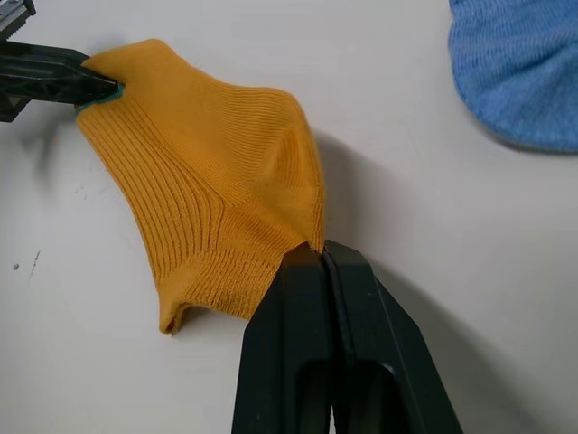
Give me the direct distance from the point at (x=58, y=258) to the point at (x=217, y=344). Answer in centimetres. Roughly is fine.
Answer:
12 cm
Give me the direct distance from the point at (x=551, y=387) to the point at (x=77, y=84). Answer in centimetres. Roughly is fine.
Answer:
26 cm
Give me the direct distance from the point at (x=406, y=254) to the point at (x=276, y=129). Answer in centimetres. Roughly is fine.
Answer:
6 cm
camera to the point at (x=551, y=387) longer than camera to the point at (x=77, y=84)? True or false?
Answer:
false
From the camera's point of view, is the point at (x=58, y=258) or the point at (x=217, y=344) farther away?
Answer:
the point at (x=58, y=258)
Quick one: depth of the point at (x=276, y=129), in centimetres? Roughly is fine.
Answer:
12 cm
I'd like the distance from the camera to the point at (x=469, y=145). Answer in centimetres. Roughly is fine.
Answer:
12 cm
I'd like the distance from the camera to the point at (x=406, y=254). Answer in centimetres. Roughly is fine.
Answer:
11 cm
